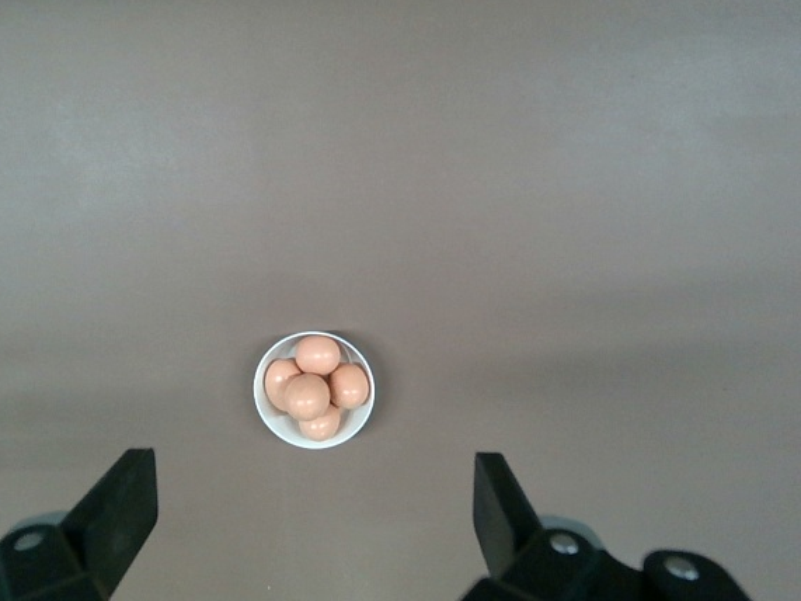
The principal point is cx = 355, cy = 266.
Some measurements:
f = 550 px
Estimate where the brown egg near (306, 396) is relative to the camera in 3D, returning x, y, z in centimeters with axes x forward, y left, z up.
[51.1, 4.6, -12.3]

